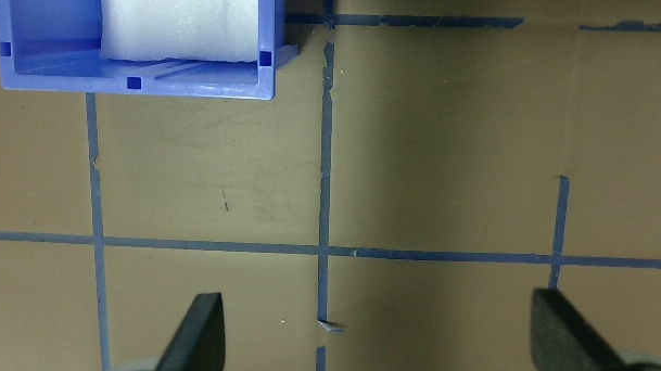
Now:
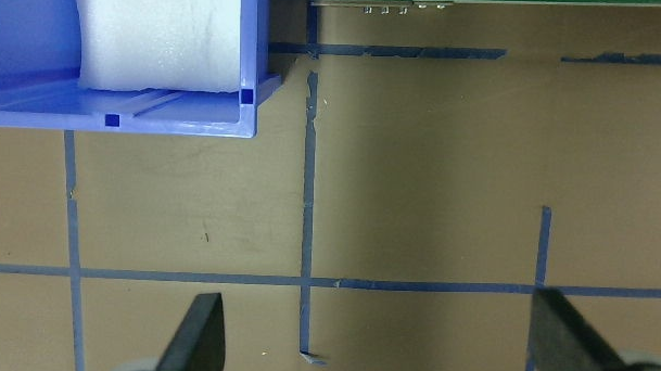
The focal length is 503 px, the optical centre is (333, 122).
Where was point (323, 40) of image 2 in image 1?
[340, 10]
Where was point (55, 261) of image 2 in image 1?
[80, 230]
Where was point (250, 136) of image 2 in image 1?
[268, 98]
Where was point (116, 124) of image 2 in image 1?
[138, 86]
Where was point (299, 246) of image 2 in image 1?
[316, 216]
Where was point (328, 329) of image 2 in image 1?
[345, 297]
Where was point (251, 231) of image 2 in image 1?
[269, 201]
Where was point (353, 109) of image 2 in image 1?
[369, 78]
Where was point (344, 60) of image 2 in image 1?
[360, 30]
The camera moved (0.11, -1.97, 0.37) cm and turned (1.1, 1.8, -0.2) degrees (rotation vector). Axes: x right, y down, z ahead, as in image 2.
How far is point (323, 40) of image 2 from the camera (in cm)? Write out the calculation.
Same point in image 1: (340, 10)
Lens distortion: small
Corrected for the turn = (340, 10) rotated by (-1.1, -1.8, 0.2) degrees = (325, 20)
Disparity in y = 20 - 40 = -20 px
Pixels from centre = 20 - 122 = -102 px
Depth = (focal length * move down - pixels from centre * move ahead) / disparity = (503 * (-1.97) - (-102) * 0.37) / (-20) = (-990.91 - (-37.74)) / (-20) = -953.17 / (-20) = 47.7 cm
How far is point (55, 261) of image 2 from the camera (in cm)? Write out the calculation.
Same point in image 1: (80, 230)
Lens distortion: small
Corrected for the turn = (80, 230) rotated by (-1.1, -1.8, 0.2) degrees = (58, 241)
Disparity in y = 241 - 261 = -20 px
Pixels from centre = 241 - 122 = 119 px
Depth = (focal length * move down - pixels from centre * move ahead) / disparity = (503 * (-1.97) - 119 * 0.37) / (-20) = (-990.91 - 44.03) / (-20) = -1034.94 / (-20) = 51.7 cm
